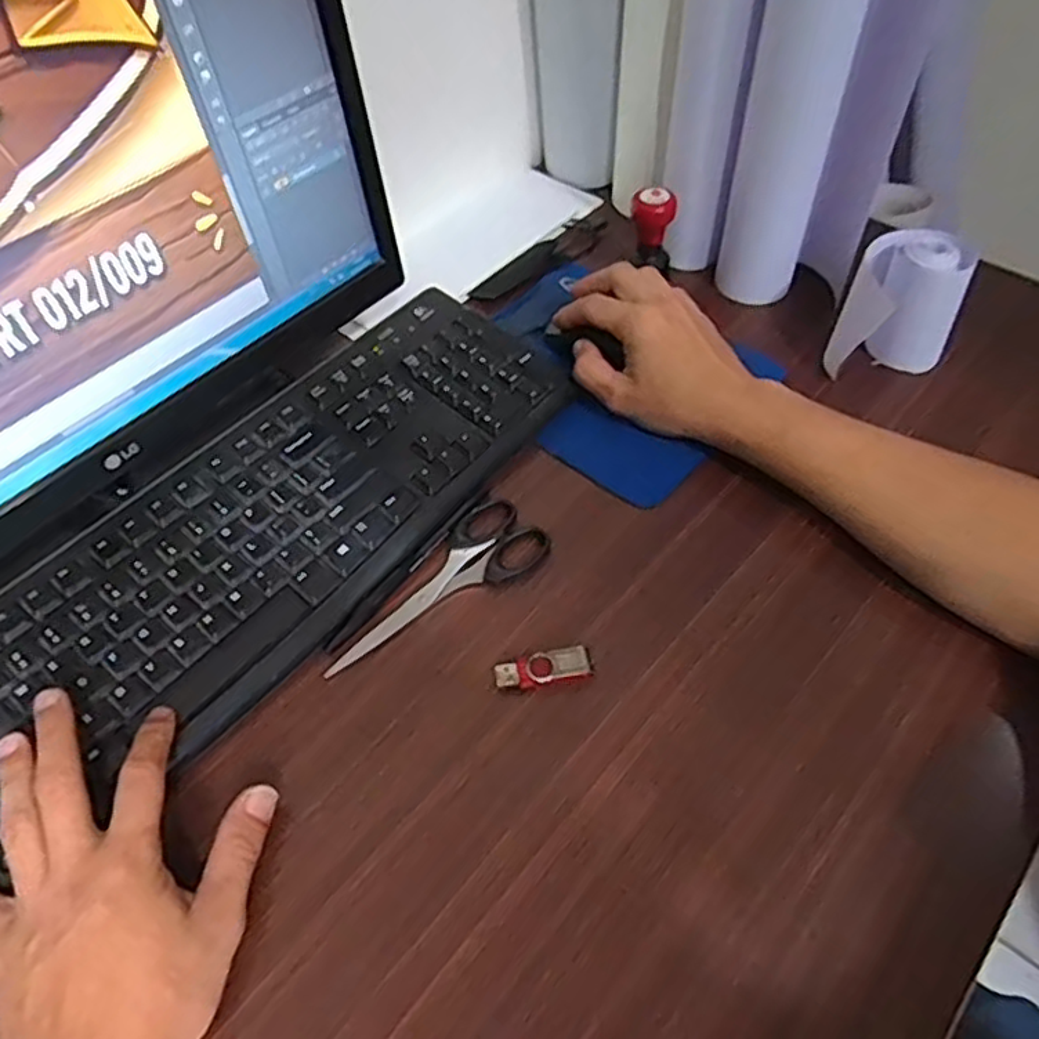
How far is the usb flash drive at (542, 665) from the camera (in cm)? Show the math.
Edges: (494, 681), (591, 658)
True span: about 5.5 cm
Span in the image = sqrt((591 - 494)^2 + (681 - 658)^2) = 100 px
Focal length: about 790 px
Depth = focal length * true span / span in the image = 790 * 5.5 / 100 = 43.5 cm
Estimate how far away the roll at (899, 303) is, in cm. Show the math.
Edges: (827, 374), (971, 255)
True span: about 13.0 cm
Span in the image = sqrt((971 - 827)^2 + (374 - 255)^2) = 187 px
Depth = focal length * true span / span in the image = 790 * 13.0 / 187 = 54.9 cm
